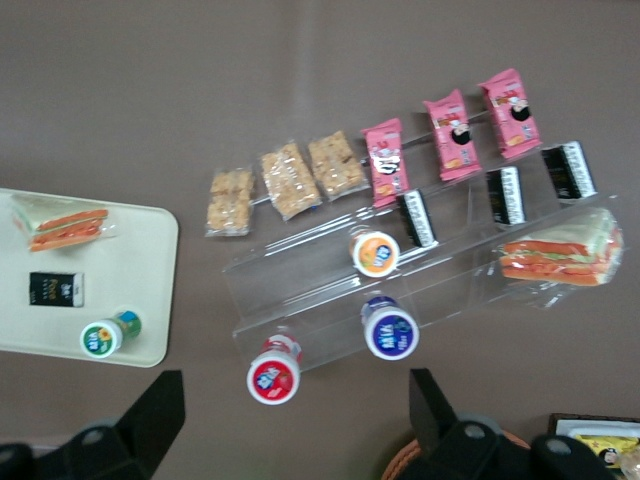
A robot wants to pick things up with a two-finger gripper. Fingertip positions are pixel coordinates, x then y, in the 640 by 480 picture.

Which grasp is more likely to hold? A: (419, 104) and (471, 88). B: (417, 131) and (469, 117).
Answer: B

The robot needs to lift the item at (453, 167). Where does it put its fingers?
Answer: [[420, 148], [474, 134]]

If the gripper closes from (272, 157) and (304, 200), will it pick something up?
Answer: No

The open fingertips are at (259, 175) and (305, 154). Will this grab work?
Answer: Yes

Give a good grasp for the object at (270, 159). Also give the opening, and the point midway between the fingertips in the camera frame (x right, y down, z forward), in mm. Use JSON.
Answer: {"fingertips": [[263, 194], [315, 169]], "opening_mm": 90, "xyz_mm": [-56, -93, 609]}

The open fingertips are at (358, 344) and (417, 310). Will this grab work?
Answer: Yes

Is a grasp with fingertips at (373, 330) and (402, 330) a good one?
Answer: No

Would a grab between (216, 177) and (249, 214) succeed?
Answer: No

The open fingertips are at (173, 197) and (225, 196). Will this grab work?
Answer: No

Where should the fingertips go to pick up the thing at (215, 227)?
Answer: [[206, 200], [259, 201]]

